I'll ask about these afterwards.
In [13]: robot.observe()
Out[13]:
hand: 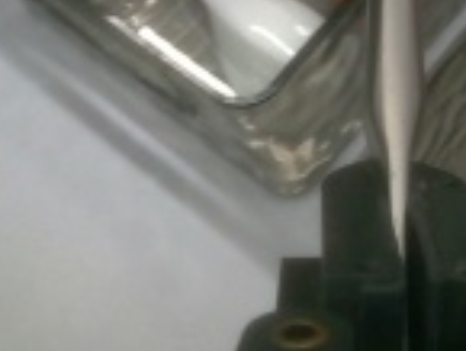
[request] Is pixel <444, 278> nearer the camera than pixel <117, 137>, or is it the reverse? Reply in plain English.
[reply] Comparing pixel <444, 278> and pixel <117, 137>, the smaller distance from the camera belongs to pixel <444, 278>.
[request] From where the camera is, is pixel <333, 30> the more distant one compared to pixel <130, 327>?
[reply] Nope
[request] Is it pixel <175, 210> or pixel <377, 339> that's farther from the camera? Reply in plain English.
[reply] Of pixel <175, 210> and pixel <377, 339>, the one with the larger depth is pixel <175, 210>.
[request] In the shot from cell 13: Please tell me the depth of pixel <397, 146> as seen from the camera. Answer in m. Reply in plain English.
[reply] The scene depth at pixel <397, 146> is 0.094 m.
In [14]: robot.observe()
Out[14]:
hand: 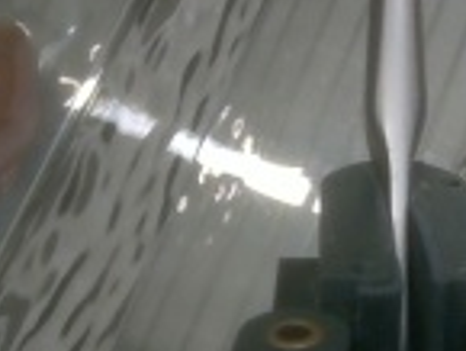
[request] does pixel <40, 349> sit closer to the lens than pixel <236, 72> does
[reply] Yep
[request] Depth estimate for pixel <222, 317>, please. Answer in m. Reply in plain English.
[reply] The z-distance from the camera to pixel <222, 317> is 0.194 m.
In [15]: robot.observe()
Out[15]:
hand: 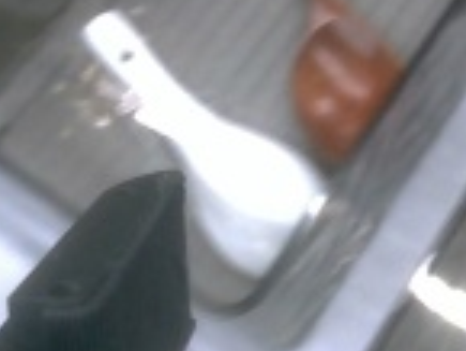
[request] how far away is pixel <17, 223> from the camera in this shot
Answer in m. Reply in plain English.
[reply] From the viewpoint of this photo, pixel <17, 223> is 0.279 m away.
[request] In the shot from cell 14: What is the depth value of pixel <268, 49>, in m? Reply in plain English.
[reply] From the lens, pixel <268, 49> is about 0.209 m away.
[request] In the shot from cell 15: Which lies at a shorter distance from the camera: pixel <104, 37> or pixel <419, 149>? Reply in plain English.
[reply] Between pixel <104, 37> and pixel <419, 149>, the one closer to the camera is pixel <419, 149>.
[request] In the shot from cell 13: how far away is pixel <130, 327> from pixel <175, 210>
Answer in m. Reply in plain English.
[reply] The real-world distance between pixel <175, 210> and pixel <130, 327> is approximately 0.043 m.
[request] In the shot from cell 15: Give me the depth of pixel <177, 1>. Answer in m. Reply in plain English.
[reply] The range from the camera to pixel <177, 1> is 0.299 m.
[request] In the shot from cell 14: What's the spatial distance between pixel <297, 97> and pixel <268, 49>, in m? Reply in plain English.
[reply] The distance from pixel <297, 97> to pixel <268, 49> is 0.017 m.
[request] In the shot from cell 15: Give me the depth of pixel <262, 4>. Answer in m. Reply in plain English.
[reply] The depth of pixel <262, 4> is 0.289 m.
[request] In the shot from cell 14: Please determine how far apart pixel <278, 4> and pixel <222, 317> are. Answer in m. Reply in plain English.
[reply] The distance of pixel <278, 4> from pixel <222, 317> is about 0.093 m.
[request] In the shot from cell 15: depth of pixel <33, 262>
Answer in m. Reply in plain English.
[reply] The camera sees pixel <33, 262> at a depth of 0.271 m.
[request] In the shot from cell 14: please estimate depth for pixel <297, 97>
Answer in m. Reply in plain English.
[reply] From the lens, pixel <297, 97> is about 0.204 m away.
